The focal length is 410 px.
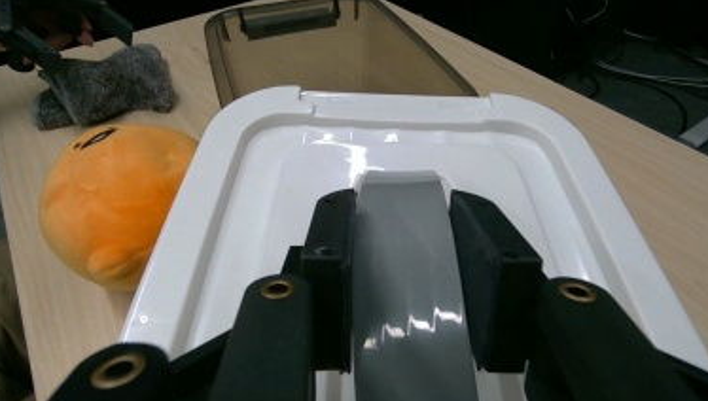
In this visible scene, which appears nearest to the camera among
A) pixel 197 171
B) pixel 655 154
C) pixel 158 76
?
pixel 197 171

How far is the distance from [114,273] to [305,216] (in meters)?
0.16

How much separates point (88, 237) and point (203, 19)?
538mm

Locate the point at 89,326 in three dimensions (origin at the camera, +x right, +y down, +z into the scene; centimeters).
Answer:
(-19.3, 9.2, 30.4)

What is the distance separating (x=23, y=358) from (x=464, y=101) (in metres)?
0.50

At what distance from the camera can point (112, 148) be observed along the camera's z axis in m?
0.29

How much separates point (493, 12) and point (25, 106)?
1.64 metres

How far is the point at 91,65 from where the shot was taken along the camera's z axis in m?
0.47

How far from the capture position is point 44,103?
1.541 ft

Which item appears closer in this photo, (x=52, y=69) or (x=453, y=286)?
(x=453, y=286)

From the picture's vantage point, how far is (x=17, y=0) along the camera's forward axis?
1.290ft

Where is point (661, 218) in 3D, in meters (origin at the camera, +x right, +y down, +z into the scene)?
(0.278, 0.016, 0.364)

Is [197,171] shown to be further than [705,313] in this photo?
No

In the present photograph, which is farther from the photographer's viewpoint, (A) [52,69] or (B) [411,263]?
(A) [52,69]

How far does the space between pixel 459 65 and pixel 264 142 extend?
0.45 m

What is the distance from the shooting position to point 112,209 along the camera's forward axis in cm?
25.9

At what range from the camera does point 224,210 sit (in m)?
0.15

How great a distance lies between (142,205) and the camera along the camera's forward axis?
263 millimetres

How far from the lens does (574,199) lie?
16.3cm

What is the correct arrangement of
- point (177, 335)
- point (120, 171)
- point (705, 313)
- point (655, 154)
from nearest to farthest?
point (177, 335)
point (120, 171)
point (705, 313)
point (655, 154)

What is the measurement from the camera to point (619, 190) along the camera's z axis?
0.39 m

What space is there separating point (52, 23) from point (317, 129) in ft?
1.43

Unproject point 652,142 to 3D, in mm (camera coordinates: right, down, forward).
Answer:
(325, -63, 438)
